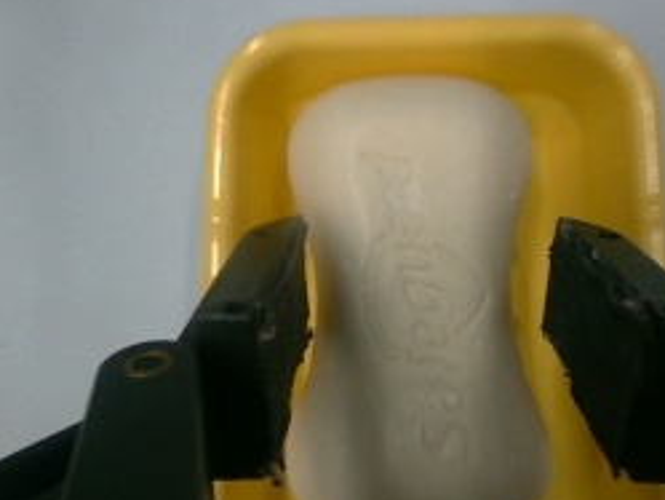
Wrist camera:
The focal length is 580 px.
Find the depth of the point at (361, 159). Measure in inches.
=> 3.6 inches from the camera.
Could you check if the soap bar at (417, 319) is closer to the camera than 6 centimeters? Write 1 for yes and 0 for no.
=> 0
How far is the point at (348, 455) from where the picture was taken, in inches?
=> It's about 3.4 inches away.
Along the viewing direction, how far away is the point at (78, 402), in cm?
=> It's roughly 15.6 centimeters from the lens.
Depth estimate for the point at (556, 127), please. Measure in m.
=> It's roughly 0.132 meters from the lens.
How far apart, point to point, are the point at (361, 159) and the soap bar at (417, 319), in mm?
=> My estimate is 27 millimeters.
